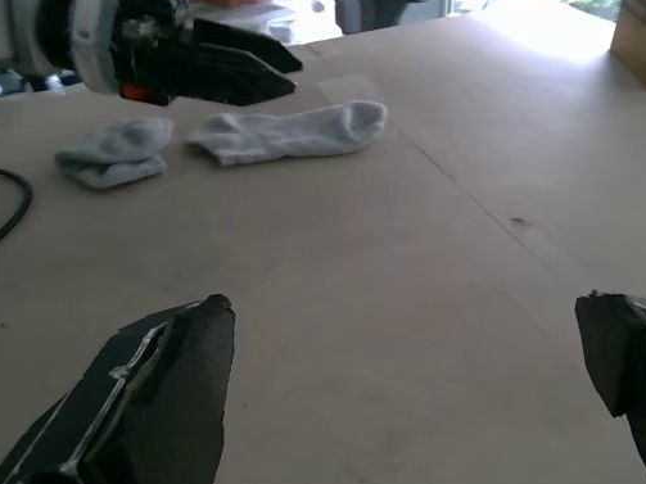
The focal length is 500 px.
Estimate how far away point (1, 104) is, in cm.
57.5
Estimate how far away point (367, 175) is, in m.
0.396
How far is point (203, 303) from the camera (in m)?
0.091
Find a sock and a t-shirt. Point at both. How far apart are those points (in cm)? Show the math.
Sock: at (333, 131), depth ≈ 43.9 cm
T-shirt: at (293, 16), depth ≈ 103.9 cm
Offset across the image ≈ 40.9 cm
Depth offset = 103.9 − 43.9 = 60.0 cm
Distance = √(offset across the image² + depth offset²) = √(40.9² + 60.0²) = 72.6 cm
